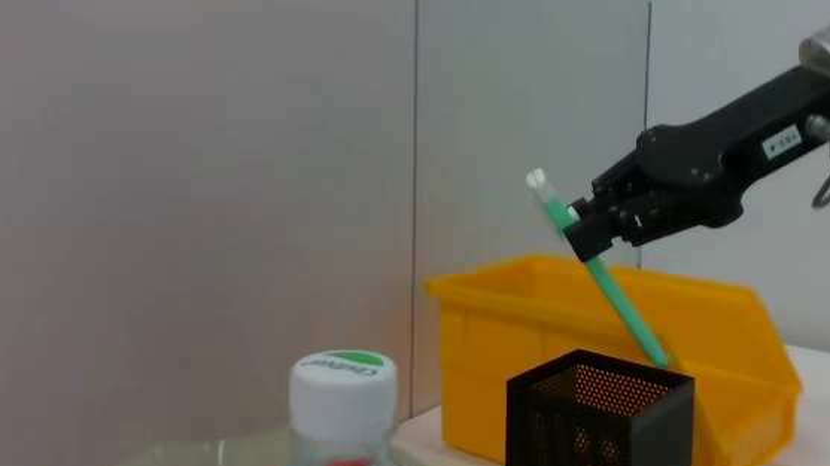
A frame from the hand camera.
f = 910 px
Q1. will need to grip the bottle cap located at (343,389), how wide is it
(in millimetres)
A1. 30 millimeters

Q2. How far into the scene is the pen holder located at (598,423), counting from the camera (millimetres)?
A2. 427 millimeters

